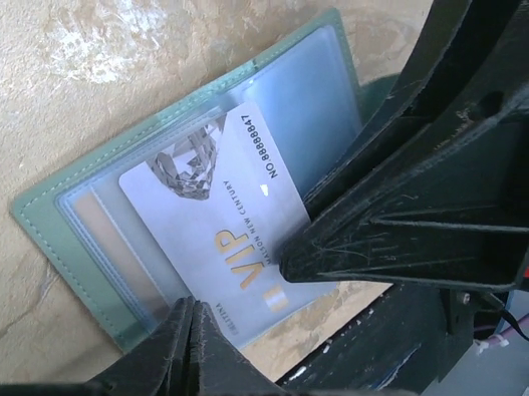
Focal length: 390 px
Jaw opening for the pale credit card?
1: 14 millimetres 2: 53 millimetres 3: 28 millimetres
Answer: 2
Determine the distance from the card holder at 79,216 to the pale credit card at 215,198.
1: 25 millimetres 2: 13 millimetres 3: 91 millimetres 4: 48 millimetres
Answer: 4
